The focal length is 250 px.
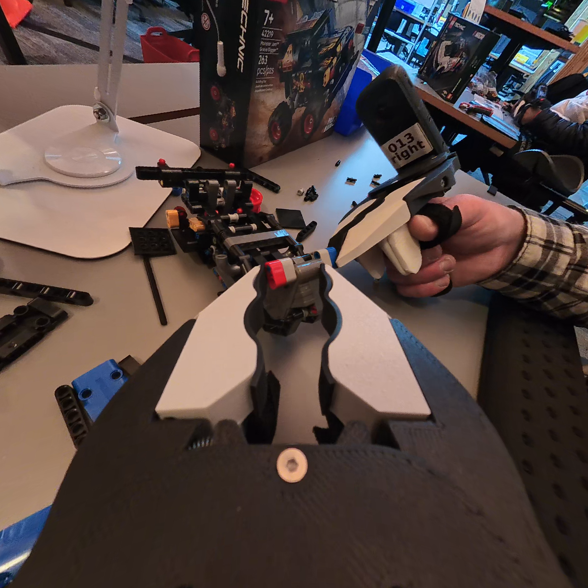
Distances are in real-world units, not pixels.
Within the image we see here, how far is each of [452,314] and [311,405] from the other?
0.20 meters

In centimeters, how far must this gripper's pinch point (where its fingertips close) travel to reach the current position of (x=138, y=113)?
37.1

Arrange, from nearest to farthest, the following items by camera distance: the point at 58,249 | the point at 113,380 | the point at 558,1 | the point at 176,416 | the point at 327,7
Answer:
1. the point at 176,416
2. the point at 113,380
3. the point at 58,249
4. the point at 327,7
5. the point at 558,1

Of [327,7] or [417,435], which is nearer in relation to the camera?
[417,435]

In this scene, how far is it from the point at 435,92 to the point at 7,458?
6.298 ft

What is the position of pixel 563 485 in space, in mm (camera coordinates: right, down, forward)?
(193, 138, 177)

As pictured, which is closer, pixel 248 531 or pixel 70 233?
pixel 248 531

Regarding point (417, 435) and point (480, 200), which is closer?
point (417, 435)

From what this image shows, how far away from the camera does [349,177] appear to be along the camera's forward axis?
0.39 m

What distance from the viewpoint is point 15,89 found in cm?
29.8

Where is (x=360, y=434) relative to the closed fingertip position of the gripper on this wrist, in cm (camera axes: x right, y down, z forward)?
(1.5, 4.8, -9.5)

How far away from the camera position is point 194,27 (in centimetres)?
212.1

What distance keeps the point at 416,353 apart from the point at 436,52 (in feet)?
6.68

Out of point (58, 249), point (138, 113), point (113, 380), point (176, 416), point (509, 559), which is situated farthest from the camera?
point (138, 113)

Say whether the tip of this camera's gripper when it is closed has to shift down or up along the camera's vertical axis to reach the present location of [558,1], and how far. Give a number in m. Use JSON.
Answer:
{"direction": "up", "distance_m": 5.087}

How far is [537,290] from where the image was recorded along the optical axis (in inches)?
9.81

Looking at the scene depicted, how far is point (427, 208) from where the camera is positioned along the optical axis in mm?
190

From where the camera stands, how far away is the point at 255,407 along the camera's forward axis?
74 millimetres

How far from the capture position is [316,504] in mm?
44

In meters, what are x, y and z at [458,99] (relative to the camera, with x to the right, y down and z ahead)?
(0.938, -1.105, 1.406)

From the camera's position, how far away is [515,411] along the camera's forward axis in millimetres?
205

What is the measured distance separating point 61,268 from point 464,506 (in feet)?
0.86

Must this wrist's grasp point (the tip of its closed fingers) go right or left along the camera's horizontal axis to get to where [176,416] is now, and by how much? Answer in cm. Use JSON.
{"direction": "left", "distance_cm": 3.0}

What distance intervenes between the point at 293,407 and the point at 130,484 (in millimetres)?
139

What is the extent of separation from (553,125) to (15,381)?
2.22 m

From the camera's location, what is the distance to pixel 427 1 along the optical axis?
149.20 inches

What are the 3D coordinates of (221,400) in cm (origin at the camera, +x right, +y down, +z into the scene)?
(-1.9, 2.8, 6.5)
